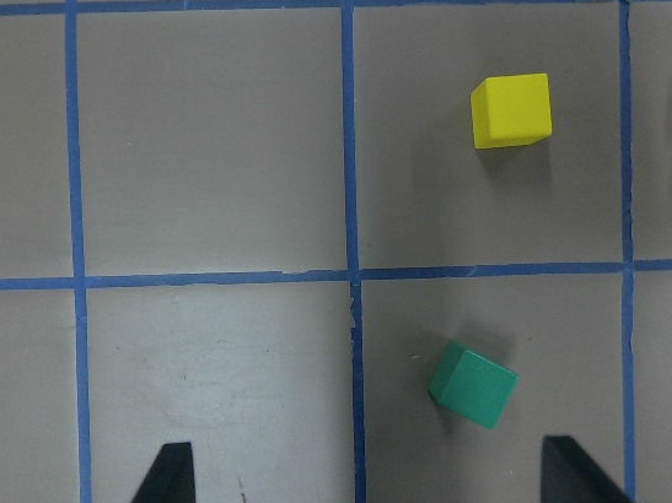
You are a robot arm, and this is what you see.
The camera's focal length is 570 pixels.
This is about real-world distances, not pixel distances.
The point at (194,207) and the point at (351,10) are 21.8 centimetres apart.
The camera sees the point at (394,50) at a depth of 49.1 centimetres.
The z-distance from the camera to the point at (351,10) is 48.9 centimetres.
